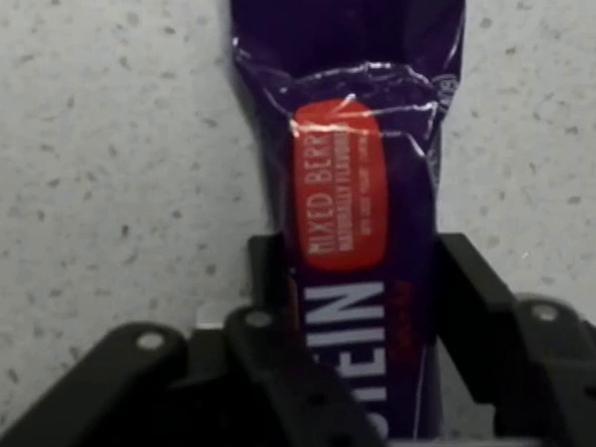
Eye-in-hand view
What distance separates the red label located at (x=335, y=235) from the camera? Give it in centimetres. 15.5 centimetres.
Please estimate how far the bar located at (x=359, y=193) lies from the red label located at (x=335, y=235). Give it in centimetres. 1.0 centimetres.
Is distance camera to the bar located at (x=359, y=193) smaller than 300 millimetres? Yep.
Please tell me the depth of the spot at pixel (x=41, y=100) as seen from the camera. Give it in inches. 6.1 inches.
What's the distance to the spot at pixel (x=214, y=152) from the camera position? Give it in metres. 0.164 metres.
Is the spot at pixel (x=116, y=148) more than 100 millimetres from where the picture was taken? Yep.
